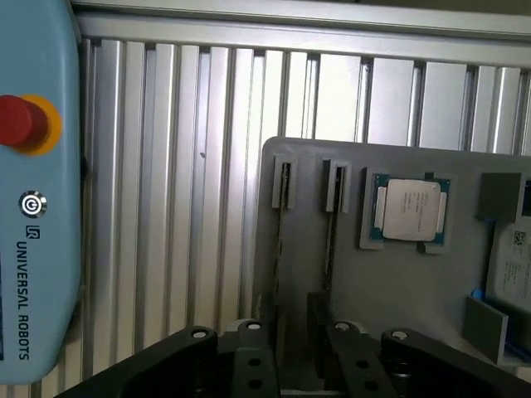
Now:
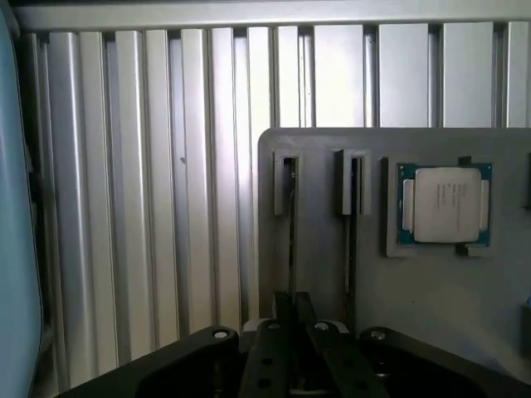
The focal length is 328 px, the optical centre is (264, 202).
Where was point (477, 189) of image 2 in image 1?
[436, 199]
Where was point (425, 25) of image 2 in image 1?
[411, 61]
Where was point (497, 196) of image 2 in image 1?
[453, 207]
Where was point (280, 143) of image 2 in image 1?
[280, 149]
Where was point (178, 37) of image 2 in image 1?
[208, 53]
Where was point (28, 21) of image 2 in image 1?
[86, 28]
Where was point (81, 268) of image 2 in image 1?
[112, 236]
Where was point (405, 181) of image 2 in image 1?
[379, 188]
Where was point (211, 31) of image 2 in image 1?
[235, 51]
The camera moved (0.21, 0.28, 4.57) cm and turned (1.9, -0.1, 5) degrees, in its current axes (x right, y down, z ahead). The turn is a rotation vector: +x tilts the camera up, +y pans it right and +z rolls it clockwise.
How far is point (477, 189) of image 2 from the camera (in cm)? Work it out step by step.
Same point in image 1: (436, 199)
Lens distortion: small
Corrected for the turn = (436, 199) rotated by (-1.9, 0.1, -5) degrees = (436, 195)
Parallax in x = 436 − 477 = -41 px
Pixels from centre = 436 − 264 = 172 px
Depth = (focal length × move right − pixels from centre × move ahead) ÷ parallax = (328 × 0.21 − 172 × 4.57) ÷ (-41) = (68.88 − 786.04) ÷ (-41) = -717.16 ÷ (-41) = 17.5 cm
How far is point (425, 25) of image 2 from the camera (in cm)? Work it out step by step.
Same point in image 1: (411, 61)
Lens distortion: small
Corrected for the turn = (411, 61) rotated by (-1.9, 0.1, -5) degrees = (397, 62)
Parallax in y = 62 − 25 = 37 px
Pixels from centre = 62 − 202 = -140 px
Depth = (focal length × move down − pixels from centre × move ahead) ÷ parallax = (328 × 0.28 − (-140) × 4.57) ÷ 37 = (91.84 − (-639.8)) ÷ 37 = 731.64 ÷ 37 = 19.8 cm
